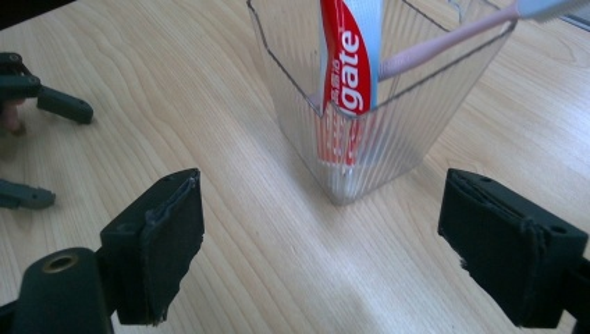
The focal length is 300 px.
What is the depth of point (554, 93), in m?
0.26
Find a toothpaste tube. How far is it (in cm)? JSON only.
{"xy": [351, 17], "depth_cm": 15.0}
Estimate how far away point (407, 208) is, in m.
0.21
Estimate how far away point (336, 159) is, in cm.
17.2
